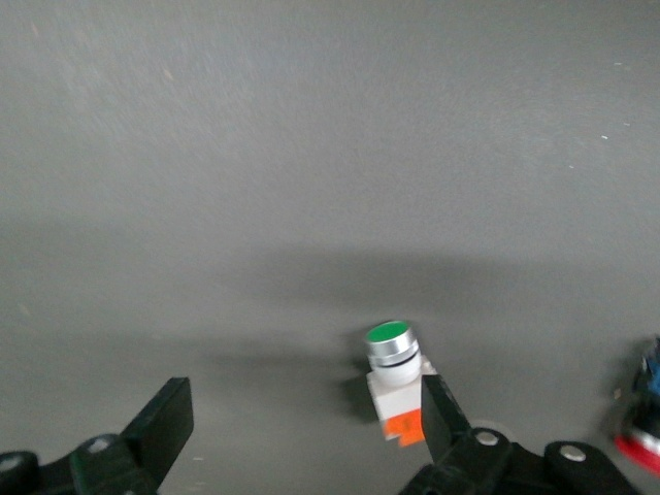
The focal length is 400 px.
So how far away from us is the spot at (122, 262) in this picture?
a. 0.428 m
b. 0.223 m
b
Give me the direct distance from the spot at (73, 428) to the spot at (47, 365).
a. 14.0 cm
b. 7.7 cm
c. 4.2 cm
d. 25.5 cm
c
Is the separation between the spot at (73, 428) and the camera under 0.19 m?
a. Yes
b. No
b
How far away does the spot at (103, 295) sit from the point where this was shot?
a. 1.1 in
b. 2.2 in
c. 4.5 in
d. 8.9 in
d
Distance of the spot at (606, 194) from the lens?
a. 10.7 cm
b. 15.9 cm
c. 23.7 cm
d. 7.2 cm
c
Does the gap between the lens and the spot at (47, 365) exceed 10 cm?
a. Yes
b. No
a
